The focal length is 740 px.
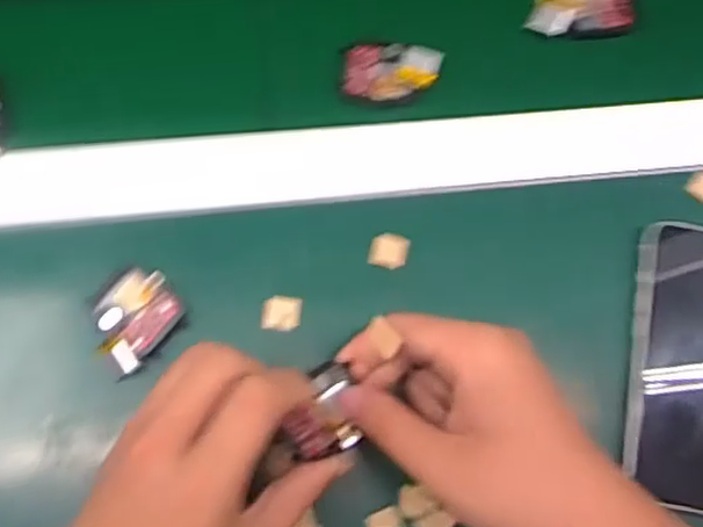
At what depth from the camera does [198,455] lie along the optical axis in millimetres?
278

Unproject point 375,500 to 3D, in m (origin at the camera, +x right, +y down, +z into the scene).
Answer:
(0.010, 0.120, 0.376)

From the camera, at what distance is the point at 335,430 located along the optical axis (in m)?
0.347

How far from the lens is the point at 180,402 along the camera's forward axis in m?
0.288

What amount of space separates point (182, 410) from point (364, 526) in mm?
135

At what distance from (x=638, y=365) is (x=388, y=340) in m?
0.152

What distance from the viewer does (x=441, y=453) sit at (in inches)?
12.39

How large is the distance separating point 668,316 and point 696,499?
9.1 cm

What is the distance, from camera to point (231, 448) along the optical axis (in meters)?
0.280

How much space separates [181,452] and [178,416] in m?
0.014

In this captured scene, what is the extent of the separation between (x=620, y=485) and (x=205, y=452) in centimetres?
16.7

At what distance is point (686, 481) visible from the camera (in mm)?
387

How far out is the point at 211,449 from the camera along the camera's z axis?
0.278 m

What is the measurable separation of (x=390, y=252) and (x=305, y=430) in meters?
0.109

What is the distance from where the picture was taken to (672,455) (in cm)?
38.8

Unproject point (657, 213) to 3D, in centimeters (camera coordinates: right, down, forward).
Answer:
(16.6, -2.8, 42.7)

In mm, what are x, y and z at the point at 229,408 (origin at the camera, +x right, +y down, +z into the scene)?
(-48, 56, 281)

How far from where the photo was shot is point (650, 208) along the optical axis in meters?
0.427
